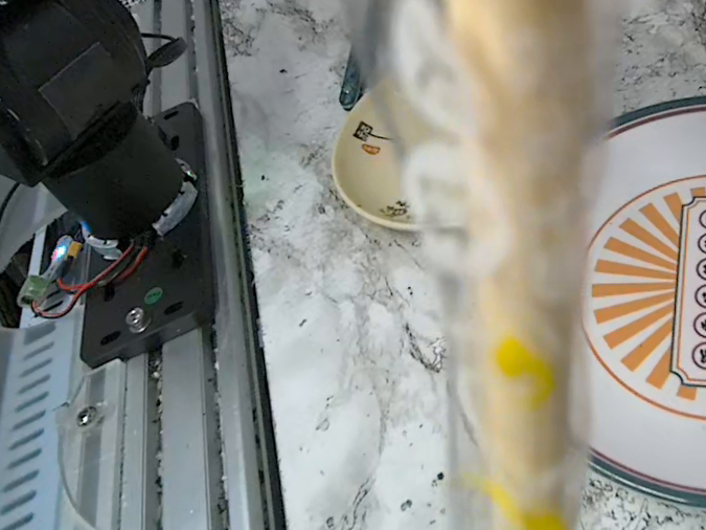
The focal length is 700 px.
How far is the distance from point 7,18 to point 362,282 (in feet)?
0.652

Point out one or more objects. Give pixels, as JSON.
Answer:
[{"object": "clear packaging", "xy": [488, 152]}]

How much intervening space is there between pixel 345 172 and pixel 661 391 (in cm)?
22.4

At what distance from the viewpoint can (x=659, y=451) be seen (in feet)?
0.808

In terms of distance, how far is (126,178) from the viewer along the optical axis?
43.6 centimetres

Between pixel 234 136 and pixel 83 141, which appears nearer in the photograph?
pixel 83 141

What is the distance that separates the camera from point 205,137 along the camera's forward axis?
527 millimetres

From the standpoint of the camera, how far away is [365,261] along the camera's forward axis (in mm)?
395

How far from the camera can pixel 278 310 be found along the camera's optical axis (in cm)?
39.8

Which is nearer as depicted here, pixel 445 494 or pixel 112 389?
pixel 445 494

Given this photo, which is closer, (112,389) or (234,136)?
(112,389)

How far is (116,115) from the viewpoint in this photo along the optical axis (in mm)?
425

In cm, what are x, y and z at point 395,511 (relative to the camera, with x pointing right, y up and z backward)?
(2.1, -9.4, -29.8)

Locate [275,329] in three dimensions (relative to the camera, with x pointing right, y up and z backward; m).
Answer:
(-0.035, -0.030, -0.392)

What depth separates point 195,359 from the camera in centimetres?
40.1

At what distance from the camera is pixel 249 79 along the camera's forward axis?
570 millimetres

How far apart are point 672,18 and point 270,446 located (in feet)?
1.116

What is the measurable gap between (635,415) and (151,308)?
0.271 m
